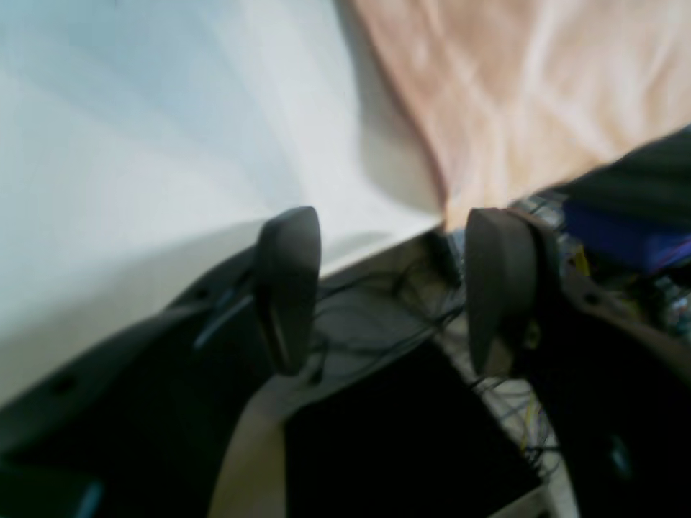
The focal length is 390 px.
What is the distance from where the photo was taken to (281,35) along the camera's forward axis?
111mm

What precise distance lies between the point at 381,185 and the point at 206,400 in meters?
0.081

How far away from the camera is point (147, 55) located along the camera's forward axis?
4.25 inches

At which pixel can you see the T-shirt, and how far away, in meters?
(543, 87), 0.126 meters

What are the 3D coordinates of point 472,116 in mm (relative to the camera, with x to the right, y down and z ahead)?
(42, -47, 125)

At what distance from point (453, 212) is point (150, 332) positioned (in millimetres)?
98

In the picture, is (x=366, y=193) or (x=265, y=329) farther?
(x=366, y=193)

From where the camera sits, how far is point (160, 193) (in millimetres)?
117

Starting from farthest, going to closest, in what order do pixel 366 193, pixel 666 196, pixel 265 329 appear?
pixel 666 196 > pixel 366 193 > pixel 265 329

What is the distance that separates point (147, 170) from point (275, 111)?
3.8 cm

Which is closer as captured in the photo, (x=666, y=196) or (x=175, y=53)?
(x=175, y=53)

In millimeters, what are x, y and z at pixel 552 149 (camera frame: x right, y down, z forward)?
(75, -40, 132)

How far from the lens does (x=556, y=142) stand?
0.432 ft

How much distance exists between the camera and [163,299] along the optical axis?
127mm

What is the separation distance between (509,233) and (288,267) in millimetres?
51

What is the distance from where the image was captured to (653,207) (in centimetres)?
27.5

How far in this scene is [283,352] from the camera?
3.70 inches

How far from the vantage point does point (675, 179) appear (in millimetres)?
256
